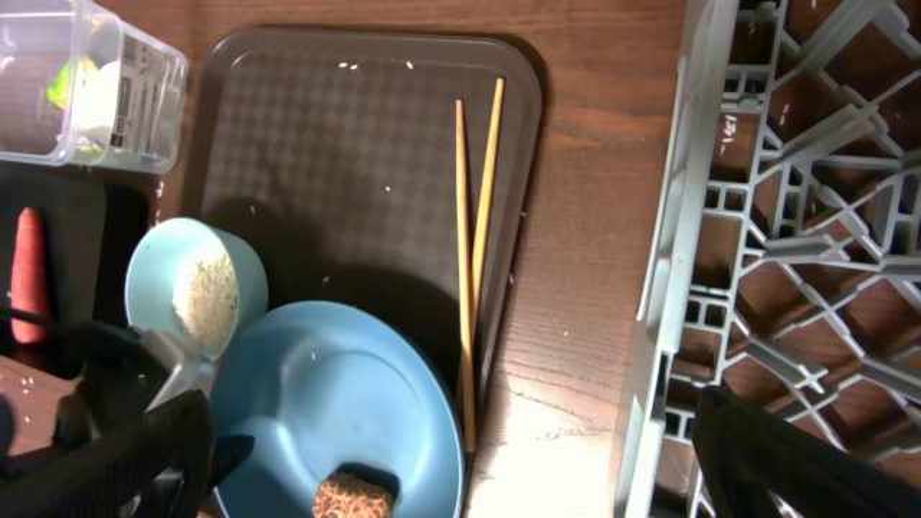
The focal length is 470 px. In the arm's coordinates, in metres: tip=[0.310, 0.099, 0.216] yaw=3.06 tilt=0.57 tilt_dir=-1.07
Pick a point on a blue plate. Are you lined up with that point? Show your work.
Blue plate: pixel (327, 387)
Spot straight below the gripper: (571, 323)
Gap right in the picture ≈ -0.185 m
Gap up in the picture ≈ -0.057 m
Picture right, in the arm's axes = (cos(yaw), sin(yaw)) = (cos(3.06), sin(3.06)) = (-0.997, 0.082)
Picture up, in the arm's axes = (-sin(yaw), cos(yaw)) = (-0.082, -0.997)
Move = gap right × picture right + gap up × picture up = -0.185 × (-0.997, 0.082) + (-0.057) × (-0.082, -0.997) = (0.189, 0.042) m
New position = tip + move = (0.310, 0.099) + (0.189, 0.042) = (0.499, 0.141) m
Distance to move = √(0.189² + 0.042²) = 0.194 m
Lined up (within 0.02 m)? 0.194 ≥ 0.02, so no
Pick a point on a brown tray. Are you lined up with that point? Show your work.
Brown tray: pixel (321, 179)
Spot straight below the gripper: (571, 323)
Gap right in the picture ≈ -0.192 m
Gap up in the picture ≈ 0.107 m
Picture right, in the arm's axes = (cos(yaw), sin(yaw)) = (cos(3.06), sin(3.06)) = (-0.997, 0.082)
Picture up, in the arm's axes = (-sin(yaw), cos(yaw)) = (-0.082, -0.997)
Move = gap right × picture right + gap up × picture up = -0.192 × (-0.997, 0.082) + 0.107 × (-0.082, -0.997) = (0.183, -0.122) m
New position = tip + move = (0.310, 0.099) + (0.183, -0.122) = (0.493, -0.023) m
Distance to move = √(0.183² + (-0.122)²) = 0.220 m
Lined up (within 0.02 m)? 0.220 ≥ 0.02, so no
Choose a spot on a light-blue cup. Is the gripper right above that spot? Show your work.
Light-blue cup: pixel (180, 235)
Spot straight below the gripper: (571, 323)
Gap right in the picture ≈ -0.302 m
Gap up in the picture ≈ 0.062 m
Picture right, in the arm's axes = (cos(yaw), sin(yaw)) = (cos(3.06), sin(3.06)) = (-0.997, 0.082)
Picture up, in the arm's axes = (-sin(yaw), cos(yaw)) = (-0.082, -0.997)
Move = gap right × picture right + gap up × picture up = -0.302 × (-0.997, 0.082) + 0.062 × (-0.082, -0.997) = (0.296, -0.087) m
New position = tip + move = (0.310, 0.099) + (0.296, -0.087) = (0.606, 0.012) m
Distance to move = √(0.296² + (-0.087)²) = 0.309 m
Lined up (within 0.02 m)? 0.309 ≥ 0.02, so no
